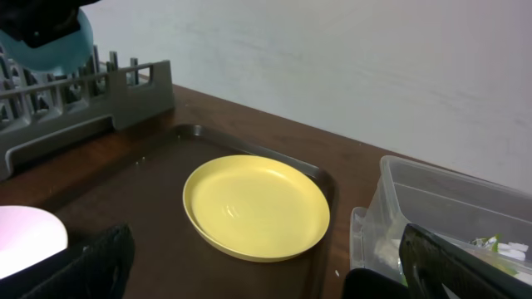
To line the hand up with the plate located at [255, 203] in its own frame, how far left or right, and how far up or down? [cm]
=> left 1.2; down 14.3
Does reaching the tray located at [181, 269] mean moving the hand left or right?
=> left
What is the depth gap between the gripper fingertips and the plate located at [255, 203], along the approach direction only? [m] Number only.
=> 0.222
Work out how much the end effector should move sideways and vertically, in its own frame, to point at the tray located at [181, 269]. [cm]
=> left 8.0; down 14.4
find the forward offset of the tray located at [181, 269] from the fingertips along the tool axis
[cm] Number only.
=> 11.5
